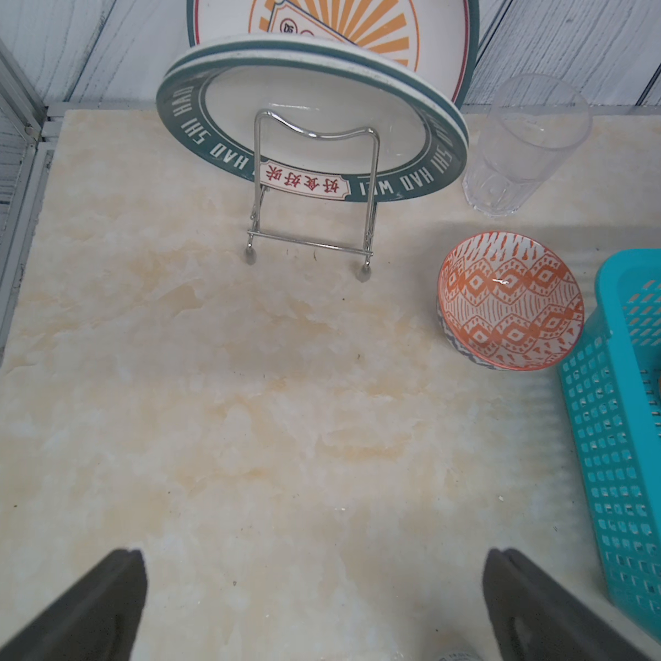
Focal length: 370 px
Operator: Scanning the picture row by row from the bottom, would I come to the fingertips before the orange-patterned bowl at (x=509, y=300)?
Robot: Yes.
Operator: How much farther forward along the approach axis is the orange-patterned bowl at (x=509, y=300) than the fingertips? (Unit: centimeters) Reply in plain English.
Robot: Looking down the gripper's axis, the fingertips are behind the orange-patterned bowl at (x=509, y=300) by 25.7 centimeters.
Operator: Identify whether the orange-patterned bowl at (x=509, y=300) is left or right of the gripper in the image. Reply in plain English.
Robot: Relative to the end effector, the orange-patterned bowl at (x=509, y=300) falls on the right.
